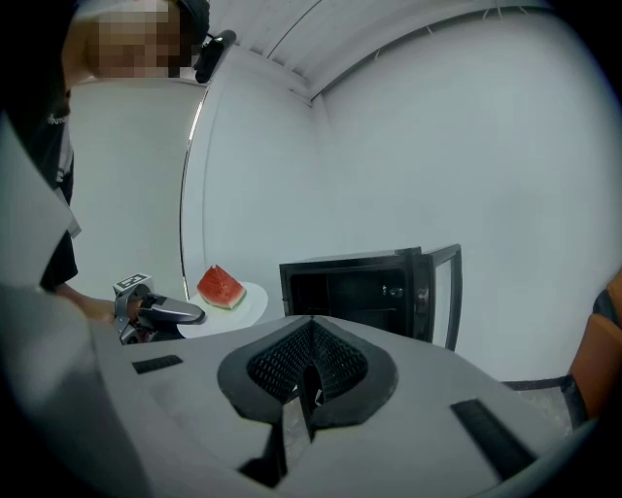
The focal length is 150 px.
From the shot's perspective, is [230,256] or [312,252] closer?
[230,256]

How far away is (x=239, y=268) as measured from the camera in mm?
730

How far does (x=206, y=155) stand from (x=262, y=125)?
1.679ft

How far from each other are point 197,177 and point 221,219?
0.916ft

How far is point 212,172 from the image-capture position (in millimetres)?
687

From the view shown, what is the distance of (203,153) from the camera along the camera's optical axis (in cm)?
65.7

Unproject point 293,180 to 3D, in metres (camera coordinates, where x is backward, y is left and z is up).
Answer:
(-0.994, 0.134, 0.479)

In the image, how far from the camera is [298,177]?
1.026m

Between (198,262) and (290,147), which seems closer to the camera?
(198,262)

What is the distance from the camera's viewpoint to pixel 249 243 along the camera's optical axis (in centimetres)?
77.8

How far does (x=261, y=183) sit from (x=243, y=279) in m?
0.593

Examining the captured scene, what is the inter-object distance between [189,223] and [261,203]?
41.9cm

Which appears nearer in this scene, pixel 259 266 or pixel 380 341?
pixel 380 341

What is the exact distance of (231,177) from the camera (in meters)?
0.751

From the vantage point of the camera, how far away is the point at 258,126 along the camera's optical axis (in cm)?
87.4

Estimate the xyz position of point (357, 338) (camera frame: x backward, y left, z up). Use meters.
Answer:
(-0.075, -0.026, -0.053)

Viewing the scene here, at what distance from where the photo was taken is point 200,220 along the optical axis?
63.9cm
